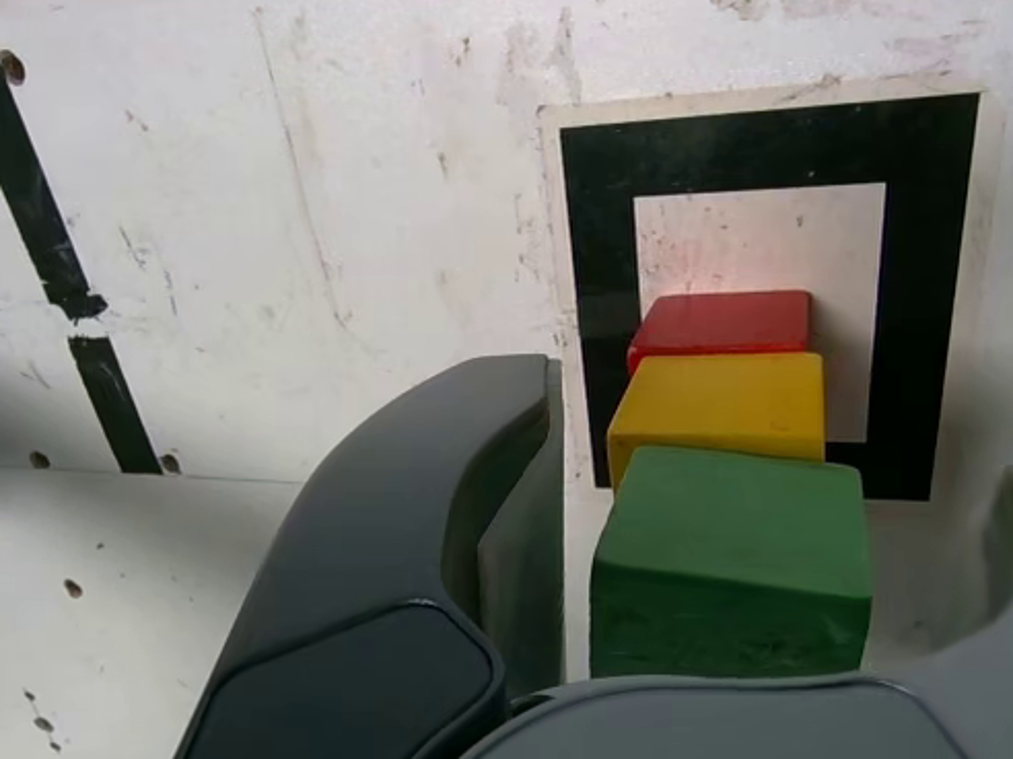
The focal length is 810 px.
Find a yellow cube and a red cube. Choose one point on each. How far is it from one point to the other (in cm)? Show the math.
Yellow cube: at (756, 404), depth ≈ 15.3 cm
Red cube: at (760, 321), depth ≈ 19.0 cm
Gap across the image ≈ 2.5 cm
Depth gap = 19.0 - 15.3 = 3.7 cm
Distance = sqrt(gap across the image^2 + depth gap^2) = sqrt(2.5^2 + 3.7^2) = 4.5 cm
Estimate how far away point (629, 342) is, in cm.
22.7
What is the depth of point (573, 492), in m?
0.26
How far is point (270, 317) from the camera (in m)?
0.26
